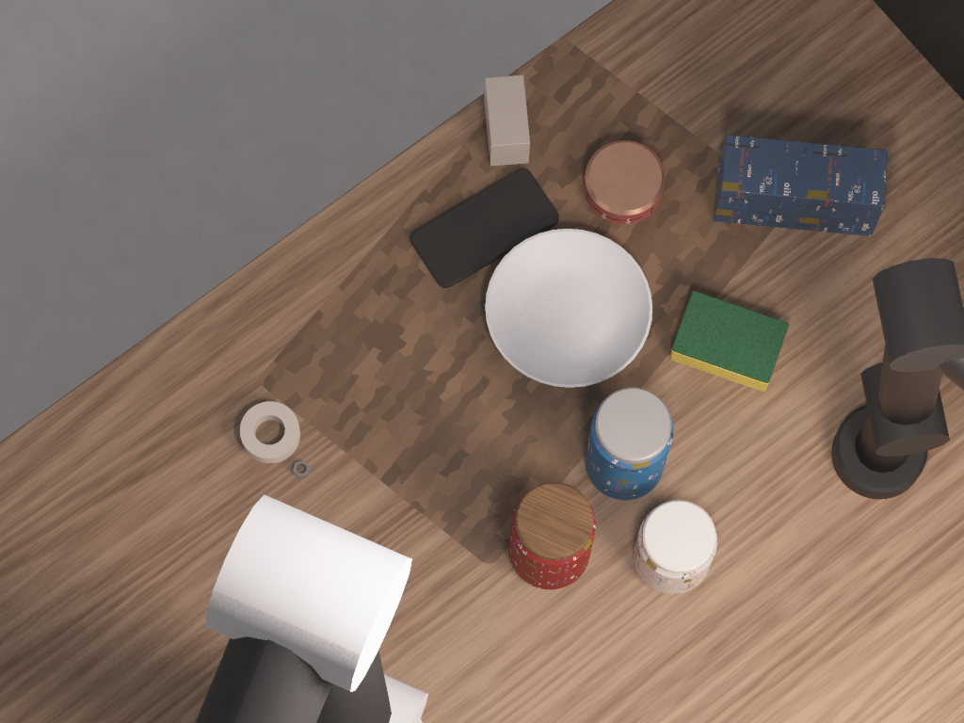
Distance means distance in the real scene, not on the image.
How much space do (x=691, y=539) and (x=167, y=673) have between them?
546mm

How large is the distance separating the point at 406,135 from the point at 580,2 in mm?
331

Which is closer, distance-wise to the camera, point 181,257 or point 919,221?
point 919,221

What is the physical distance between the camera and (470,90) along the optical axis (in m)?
3.896

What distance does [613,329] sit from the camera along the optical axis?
2809 millimetres

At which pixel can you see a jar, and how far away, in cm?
(552, 536), 260.7 cm

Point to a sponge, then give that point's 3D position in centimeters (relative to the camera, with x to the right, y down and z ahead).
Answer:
(729, 341), at (25.6, -2.1, 277.2)

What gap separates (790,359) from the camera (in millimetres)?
2806

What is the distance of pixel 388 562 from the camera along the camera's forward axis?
1.891 metres

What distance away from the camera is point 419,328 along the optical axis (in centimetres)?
281.2

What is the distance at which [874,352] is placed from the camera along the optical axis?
110.61 inches

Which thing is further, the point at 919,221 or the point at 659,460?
the point at 919,221

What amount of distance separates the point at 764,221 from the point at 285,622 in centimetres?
110.8

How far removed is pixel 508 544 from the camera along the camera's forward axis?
9.001ft

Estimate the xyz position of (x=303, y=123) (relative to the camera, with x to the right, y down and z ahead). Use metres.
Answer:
(-0.259, -0.345, 3.878)

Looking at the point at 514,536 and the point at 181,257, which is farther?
the point at 181,257

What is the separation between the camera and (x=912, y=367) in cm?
232.4

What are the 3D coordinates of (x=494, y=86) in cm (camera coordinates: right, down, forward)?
(1.3, -29.2, 283.2)

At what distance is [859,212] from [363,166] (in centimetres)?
122.2
